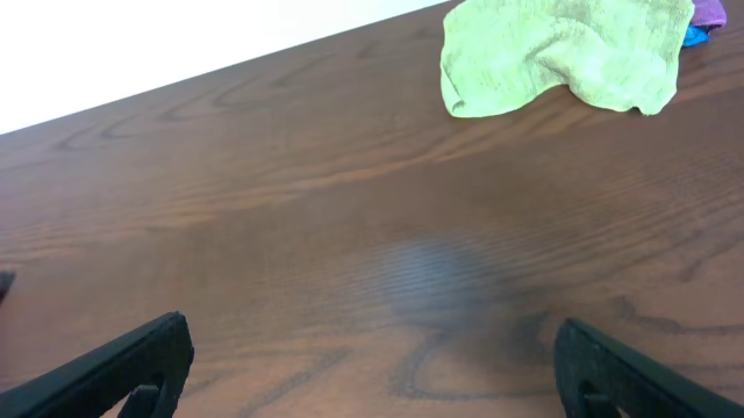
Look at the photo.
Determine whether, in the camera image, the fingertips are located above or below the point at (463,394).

Above.

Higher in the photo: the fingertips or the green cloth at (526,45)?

The green cloth at (526,45).

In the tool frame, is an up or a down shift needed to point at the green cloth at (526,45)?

Up.

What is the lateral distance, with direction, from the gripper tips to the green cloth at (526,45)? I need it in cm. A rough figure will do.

17 centimeters right.

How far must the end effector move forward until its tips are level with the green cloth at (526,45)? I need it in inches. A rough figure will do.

About 15 inches.

